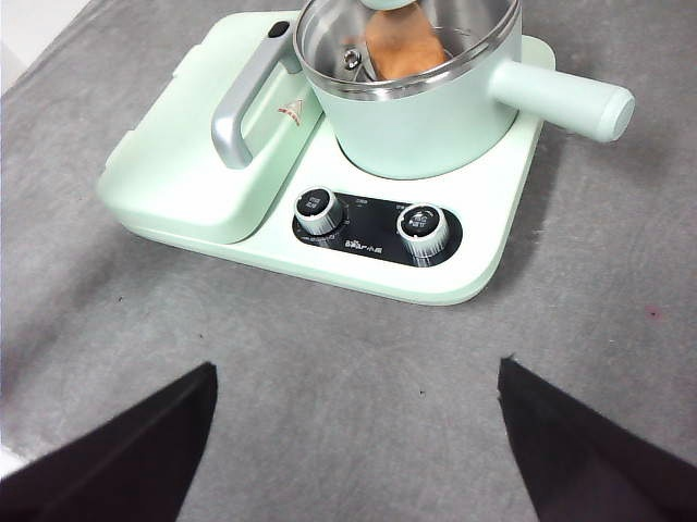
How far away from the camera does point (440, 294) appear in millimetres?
324

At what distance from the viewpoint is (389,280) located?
13.29 inches

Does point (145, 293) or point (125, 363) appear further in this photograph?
point (145, 293)

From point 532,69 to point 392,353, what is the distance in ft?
0.708

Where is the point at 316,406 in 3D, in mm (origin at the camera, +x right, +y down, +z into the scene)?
(-30, 109, 363)

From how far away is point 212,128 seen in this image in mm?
371

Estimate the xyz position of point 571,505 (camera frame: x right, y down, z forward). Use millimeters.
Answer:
(39, 44, 89)

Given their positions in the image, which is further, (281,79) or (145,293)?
(145,293)

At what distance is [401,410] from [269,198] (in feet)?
0.635

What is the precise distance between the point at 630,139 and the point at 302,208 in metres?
0.273

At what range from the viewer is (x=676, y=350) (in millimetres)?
312

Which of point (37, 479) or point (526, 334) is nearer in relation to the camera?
point (37, 479)

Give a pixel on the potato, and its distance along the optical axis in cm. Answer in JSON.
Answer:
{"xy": [403, 46], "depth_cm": 33.0}

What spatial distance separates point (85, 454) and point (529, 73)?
0.311 metres

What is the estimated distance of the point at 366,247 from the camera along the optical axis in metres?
0.355

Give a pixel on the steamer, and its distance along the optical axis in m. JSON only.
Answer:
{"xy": [419, 121], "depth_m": 0.324}

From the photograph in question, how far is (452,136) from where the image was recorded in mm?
340

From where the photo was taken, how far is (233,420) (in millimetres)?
376

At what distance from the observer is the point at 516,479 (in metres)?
0.301
